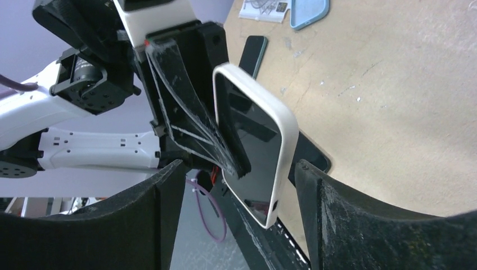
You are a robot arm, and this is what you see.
Q1. Are my fingertips within 30 cm of the light blue case at (307, 12)? Reply YES or NO.
A1. NO

Q2. Say whether the arm needs to shift left or right to align with the white phone case at (270, 104).
A2. Should be right.

Q3. How far forward is the white phone case at (270, 104), measured from the fingertips along where the gripper points?
A3. Roughly 1.9 cm ahead of the tips.

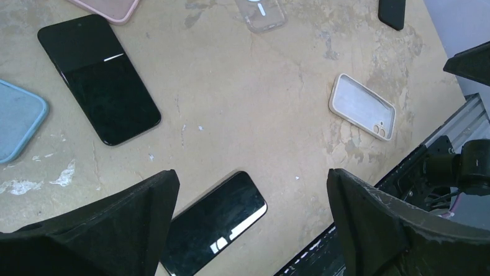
Q4. Are my fingertips within 60 cm of the light blue case at (22, 106)? Reply YES or NO.
A4. YES

Q5. Say whether the arm needs to shift left or right to align with the black phone at (79, 42).
A5. Should be left.

Q6. How far forward is the black phone at (79, 42), measured from the fingertips along where the gripper points?
A6. Roughly 19.3 cm ahead of the tips.

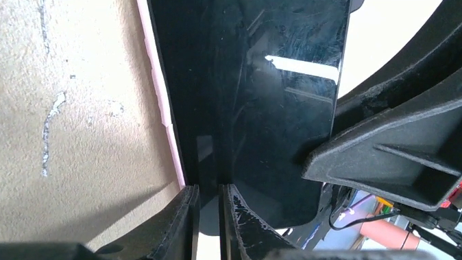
Q7. Are my fingertips within 7.4 cm of the pink case at (169, 131)? Reply YES or NO.
A7. YES

